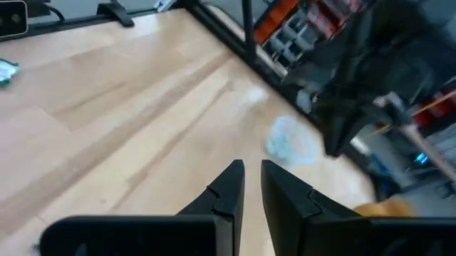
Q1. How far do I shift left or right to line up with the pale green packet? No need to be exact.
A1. Left 25 centimetres.

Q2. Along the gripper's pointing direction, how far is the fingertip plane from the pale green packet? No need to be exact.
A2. 16 centimetres.

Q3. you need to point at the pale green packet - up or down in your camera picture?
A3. Up.

